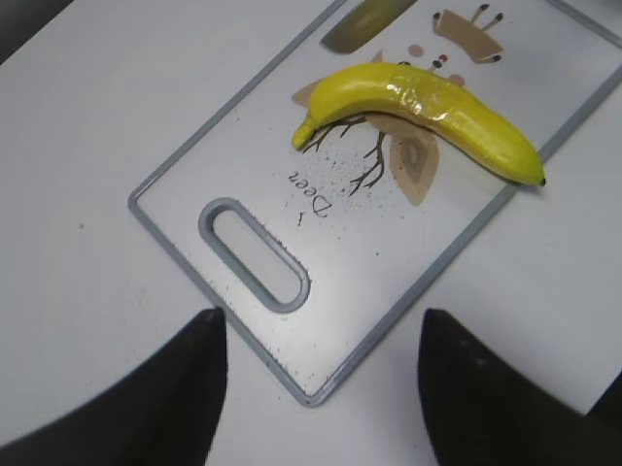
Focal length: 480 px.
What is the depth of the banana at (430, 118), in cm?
34.6
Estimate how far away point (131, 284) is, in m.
0.381
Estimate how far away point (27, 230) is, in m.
0.408
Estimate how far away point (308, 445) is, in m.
0.332
